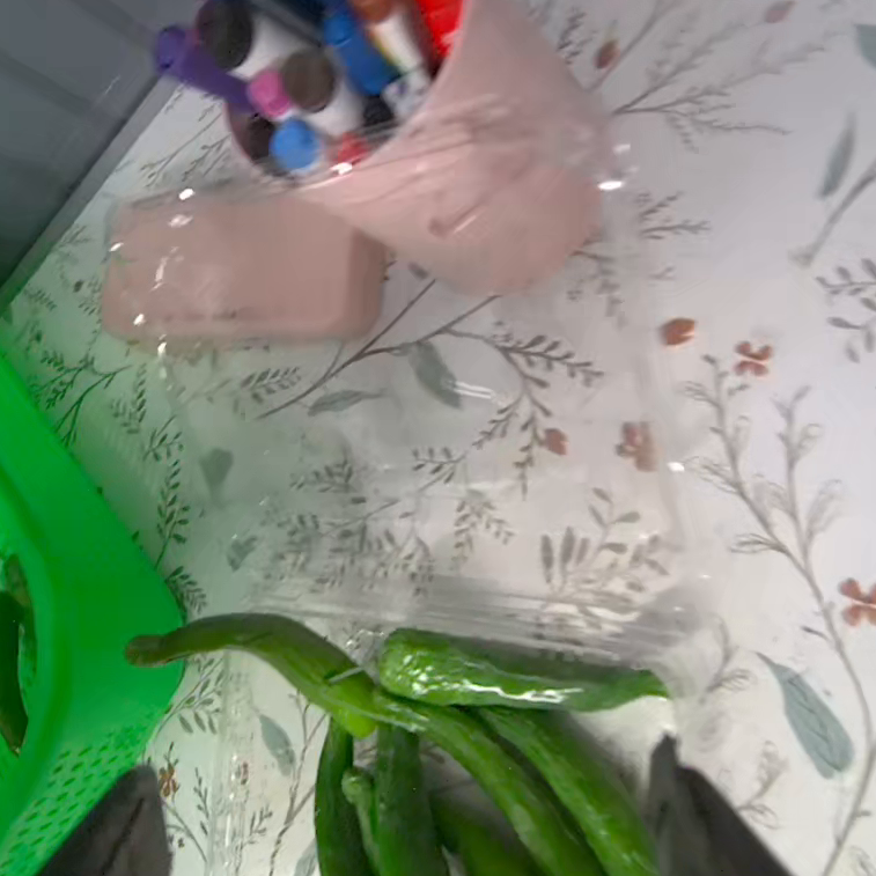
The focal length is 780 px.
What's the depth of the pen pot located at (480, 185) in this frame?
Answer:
239 millimeters
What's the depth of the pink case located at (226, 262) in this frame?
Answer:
364 millimeters
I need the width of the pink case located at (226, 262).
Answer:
69 millimeters
